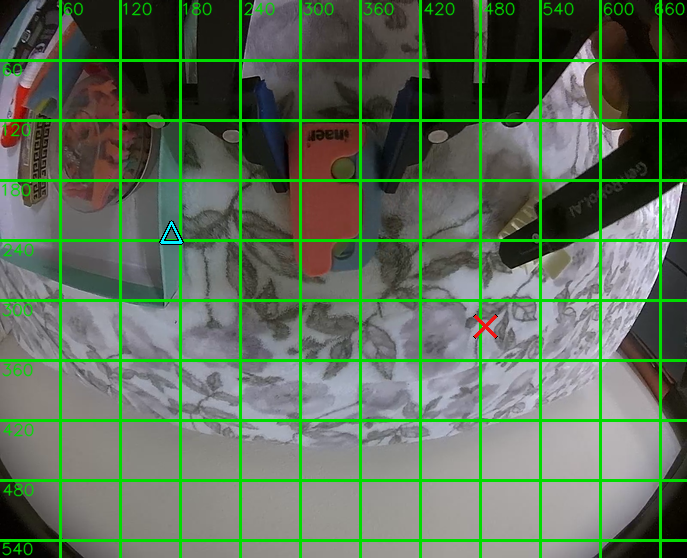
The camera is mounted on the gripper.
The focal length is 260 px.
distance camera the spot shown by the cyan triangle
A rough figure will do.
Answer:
~109 mm.
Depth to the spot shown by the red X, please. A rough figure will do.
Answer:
~189 mm.
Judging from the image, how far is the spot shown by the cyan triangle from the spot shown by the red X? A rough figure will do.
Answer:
~229 mm.
